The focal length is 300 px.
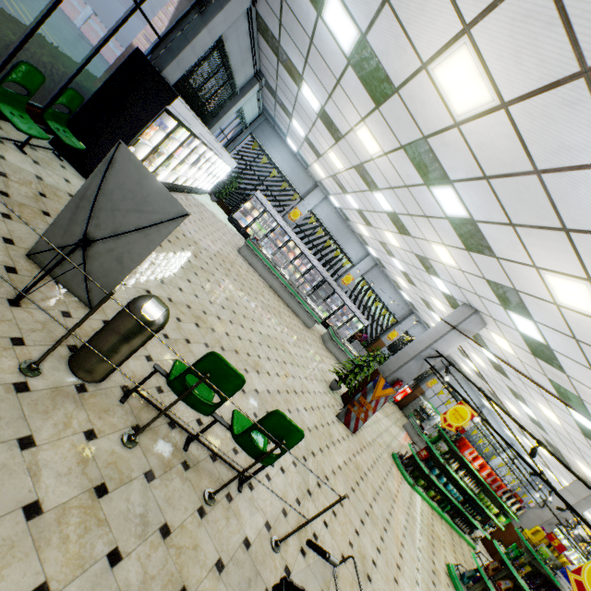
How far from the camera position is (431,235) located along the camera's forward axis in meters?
7.71

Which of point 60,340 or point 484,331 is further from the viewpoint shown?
point 484,331

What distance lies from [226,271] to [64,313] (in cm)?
608

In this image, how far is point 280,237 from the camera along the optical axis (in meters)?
17.0

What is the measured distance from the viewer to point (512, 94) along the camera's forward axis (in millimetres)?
3109

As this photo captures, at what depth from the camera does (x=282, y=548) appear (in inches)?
130

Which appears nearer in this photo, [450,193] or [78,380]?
[78,380]

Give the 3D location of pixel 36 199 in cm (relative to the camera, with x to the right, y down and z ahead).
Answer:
(-344, -128, 393)

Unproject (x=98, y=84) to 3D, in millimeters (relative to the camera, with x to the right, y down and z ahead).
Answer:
(-3980, -4259, 5965)

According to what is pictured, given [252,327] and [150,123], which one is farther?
[252,327]

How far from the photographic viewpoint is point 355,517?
5168 mm

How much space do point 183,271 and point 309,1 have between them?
534 centimetres

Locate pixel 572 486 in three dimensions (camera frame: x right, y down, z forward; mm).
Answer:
(11489, 7895, 12234)

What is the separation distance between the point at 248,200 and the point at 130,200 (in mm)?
13476

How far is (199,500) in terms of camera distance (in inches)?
112

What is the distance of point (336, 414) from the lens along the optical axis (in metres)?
8.31

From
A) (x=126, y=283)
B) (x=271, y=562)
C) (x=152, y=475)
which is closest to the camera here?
(x=152, y=475)

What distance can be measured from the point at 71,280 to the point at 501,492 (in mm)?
13693

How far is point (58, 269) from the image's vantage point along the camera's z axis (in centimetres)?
319

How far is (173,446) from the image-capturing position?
3029mm

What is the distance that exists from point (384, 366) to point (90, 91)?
10.1 m

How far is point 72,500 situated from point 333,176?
1232cm

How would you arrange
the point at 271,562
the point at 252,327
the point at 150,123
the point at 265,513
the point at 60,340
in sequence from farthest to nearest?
the point at 252,327, the point at 150,123, the point at 265,513, the point at 271,562, the point at 60,340
